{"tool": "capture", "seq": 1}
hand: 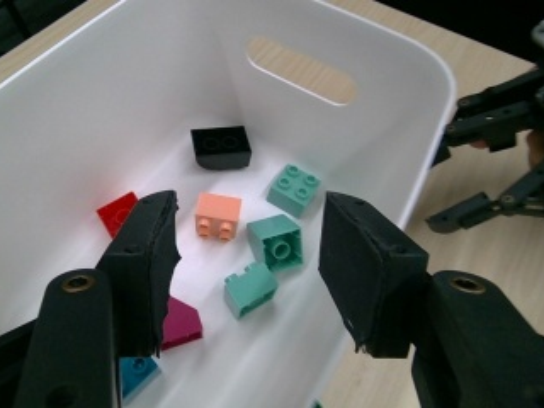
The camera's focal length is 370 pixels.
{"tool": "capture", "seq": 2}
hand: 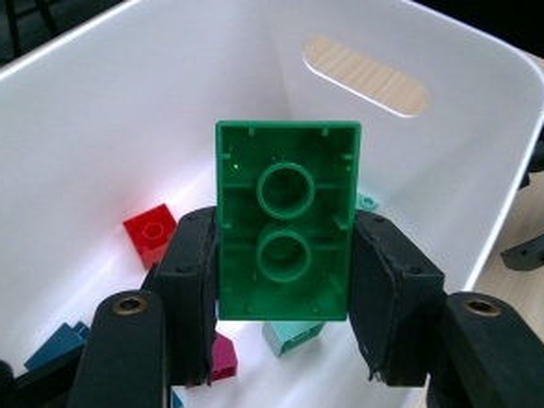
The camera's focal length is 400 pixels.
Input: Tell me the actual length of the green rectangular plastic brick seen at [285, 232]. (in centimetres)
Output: 5.0 centimetres.
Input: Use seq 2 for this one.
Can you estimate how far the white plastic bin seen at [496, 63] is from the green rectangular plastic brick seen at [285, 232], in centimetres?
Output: Roughly 16.6 centimetres.
